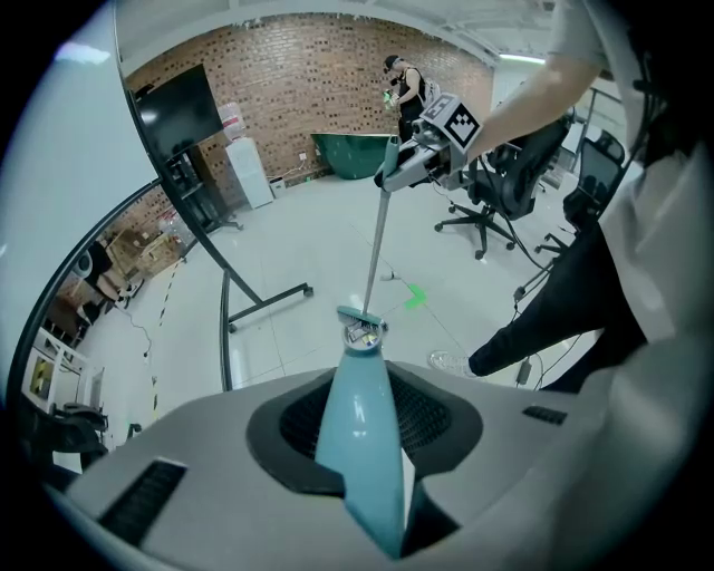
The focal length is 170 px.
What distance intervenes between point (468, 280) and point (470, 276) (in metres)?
0.047

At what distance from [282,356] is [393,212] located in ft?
4.608

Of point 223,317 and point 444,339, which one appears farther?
point 444,339

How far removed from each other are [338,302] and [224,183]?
2246mm

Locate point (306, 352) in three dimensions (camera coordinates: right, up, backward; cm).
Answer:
(-25.2, -34.8, -75.8)

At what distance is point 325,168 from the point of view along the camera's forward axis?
2.165 meters

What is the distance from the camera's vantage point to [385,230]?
129.1cm

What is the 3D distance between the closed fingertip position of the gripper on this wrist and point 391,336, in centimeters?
72.0

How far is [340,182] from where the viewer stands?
2.013 meters

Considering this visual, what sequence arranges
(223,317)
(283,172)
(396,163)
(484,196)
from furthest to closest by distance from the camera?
(283,172), (484,196), (223,317), (396,163)

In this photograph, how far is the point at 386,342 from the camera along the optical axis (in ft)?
2.502

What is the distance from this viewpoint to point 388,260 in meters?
1.088

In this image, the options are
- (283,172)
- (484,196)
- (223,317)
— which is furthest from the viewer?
(283,172)

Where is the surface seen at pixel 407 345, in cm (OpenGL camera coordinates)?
(23.3, -30.2, -74.6)

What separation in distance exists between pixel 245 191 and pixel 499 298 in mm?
2579

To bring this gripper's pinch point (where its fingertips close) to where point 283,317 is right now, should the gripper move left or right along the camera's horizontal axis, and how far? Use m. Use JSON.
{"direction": "left", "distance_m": 0.425}

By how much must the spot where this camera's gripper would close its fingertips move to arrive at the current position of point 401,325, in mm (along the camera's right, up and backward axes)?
(206, -167, -702)

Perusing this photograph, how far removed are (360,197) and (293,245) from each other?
0.909 m

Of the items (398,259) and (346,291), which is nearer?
(346,291)

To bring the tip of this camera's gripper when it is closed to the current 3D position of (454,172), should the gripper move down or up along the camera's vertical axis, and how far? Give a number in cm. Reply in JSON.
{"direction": "up", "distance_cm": 23.2}

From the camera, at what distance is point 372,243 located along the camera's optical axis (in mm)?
1203

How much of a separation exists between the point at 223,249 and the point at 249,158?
3.394ft

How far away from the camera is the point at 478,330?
0.744m

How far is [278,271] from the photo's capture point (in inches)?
43.76

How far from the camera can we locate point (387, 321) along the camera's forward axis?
829 mm

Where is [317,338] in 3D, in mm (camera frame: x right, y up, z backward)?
(-204, -286, -801)
